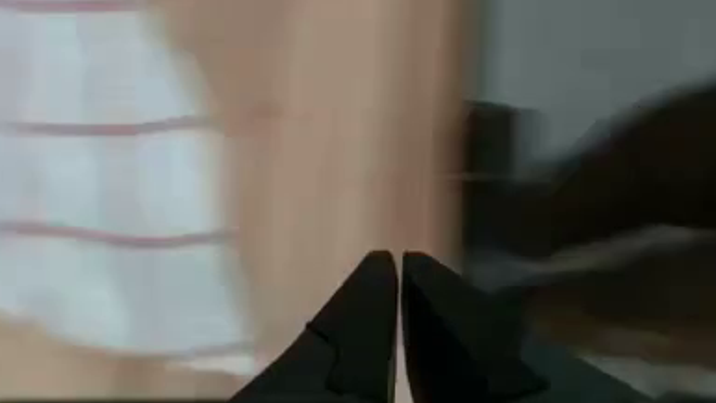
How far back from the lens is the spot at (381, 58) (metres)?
0.370 meters

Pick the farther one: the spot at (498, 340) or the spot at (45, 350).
the spot at (45, 350)

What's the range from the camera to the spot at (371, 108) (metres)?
0.365 meters

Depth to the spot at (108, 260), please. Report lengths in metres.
0.312 meters

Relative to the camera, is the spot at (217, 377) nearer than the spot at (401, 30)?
yes

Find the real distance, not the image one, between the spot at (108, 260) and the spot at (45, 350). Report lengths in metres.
0.052 meters

